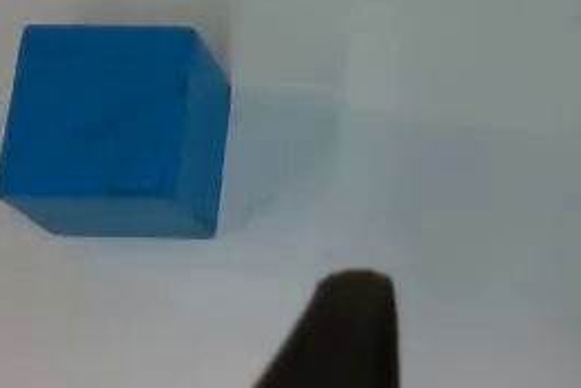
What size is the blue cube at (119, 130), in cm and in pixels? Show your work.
Actual size: about 6.4 cm
Endpoints: (4, 128), (226, 133)
Size in the image = sqrt((226 - 4)^2 + (133 - 128)^2) = 222 px
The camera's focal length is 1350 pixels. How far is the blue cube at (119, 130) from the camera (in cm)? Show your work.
Depth = focal length * actual size / size in the image = 1350 * 6.4 / 222 = 38.9 cm
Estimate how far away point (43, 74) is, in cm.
37.2
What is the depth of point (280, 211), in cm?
40.4
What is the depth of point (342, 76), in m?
0.420
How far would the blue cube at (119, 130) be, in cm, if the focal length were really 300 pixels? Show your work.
Depth = focal length * actual size / size in the image = 300 * 6.4 / 222 = 8.6 cm
